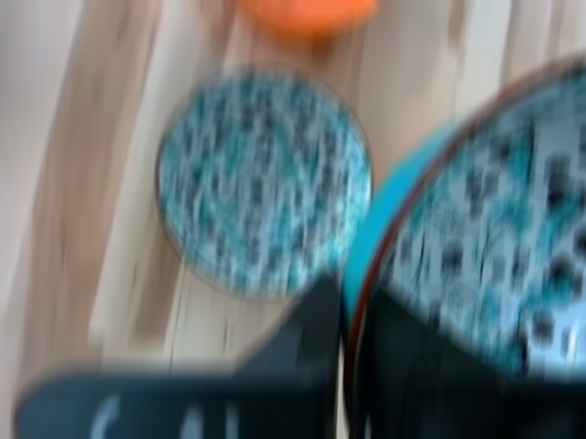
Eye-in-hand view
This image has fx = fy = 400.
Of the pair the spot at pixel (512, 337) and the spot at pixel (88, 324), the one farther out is the spot at pixel (88, 324).
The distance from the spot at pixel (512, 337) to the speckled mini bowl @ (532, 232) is 40 millimeters.
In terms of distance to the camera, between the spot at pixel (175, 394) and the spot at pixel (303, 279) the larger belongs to the spot at pixel (303, 279).
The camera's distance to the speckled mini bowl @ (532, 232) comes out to 135 millimeters.
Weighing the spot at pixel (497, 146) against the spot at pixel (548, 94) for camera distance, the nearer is the spot at pixel (548, 94).
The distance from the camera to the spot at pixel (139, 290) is 252 millimeters.
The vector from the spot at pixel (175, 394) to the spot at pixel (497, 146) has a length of 115 millimeters.
